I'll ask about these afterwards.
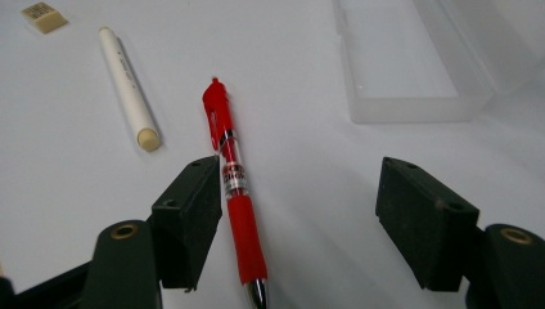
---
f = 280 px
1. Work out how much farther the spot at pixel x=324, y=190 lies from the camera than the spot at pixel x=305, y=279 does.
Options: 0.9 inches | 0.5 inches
0.9 inches
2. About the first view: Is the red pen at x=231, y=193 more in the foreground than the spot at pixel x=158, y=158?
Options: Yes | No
Yes
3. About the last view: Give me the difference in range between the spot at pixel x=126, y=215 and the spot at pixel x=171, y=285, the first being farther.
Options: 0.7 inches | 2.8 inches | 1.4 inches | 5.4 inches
2.8 inches
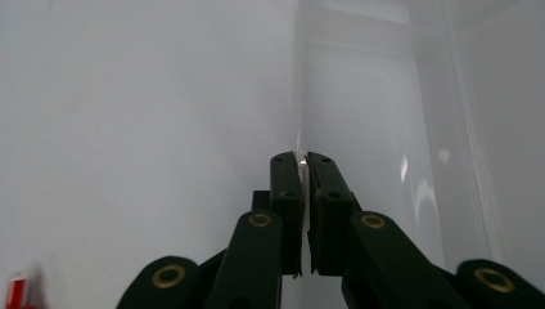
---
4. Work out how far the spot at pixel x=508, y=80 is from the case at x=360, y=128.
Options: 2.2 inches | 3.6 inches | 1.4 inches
2.2 inches
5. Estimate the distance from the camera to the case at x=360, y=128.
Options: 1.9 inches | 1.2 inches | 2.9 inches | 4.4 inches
4.4 inches
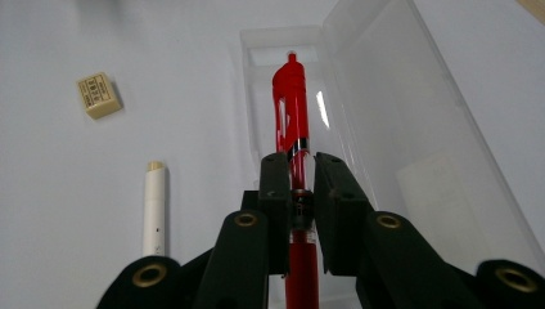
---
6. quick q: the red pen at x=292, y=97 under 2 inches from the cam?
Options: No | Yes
No
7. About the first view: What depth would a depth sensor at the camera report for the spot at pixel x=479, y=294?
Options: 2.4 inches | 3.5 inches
2.4 inches
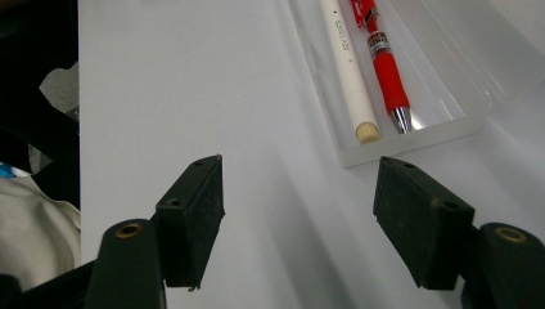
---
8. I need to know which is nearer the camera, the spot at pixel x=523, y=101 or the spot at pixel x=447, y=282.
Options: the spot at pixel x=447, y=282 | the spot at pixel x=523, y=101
the spot at pixel x=447, y=282
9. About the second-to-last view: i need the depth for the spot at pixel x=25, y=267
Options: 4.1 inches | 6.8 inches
6.8 inches
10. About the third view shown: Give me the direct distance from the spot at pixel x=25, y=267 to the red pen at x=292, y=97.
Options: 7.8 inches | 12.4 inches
7.8 inches
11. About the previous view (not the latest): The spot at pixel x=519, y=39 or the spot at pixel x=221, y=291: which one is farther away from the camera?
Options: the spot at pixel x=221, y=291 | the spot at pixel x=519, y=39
the spot at pixel x=519, y=39
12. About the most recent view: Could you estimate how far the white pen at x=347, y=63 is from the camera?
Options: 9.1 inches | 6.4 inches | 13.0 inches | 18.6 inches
6.4 inches
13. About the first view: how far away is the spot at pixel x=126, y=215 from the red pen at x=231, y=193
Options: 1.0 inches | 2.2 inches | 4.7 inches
2.2 inches
